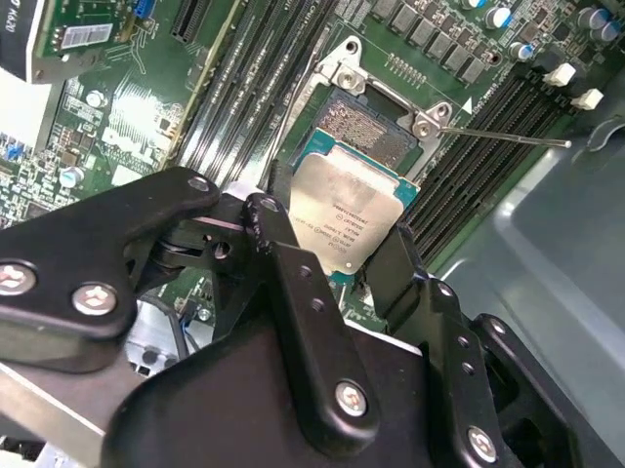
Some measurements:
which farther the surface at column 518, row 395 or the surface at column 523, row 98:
The surface at column 523, row 98
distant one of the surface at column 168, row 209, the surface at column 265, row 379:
The surface at column 168, row 209
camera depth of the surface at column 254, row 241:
0.098 meters
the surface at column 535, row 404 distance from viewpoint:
0.092 meters
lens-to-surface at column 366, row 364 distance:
0.080 meters
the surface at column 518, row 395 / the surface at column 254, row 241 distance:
0.077 meters
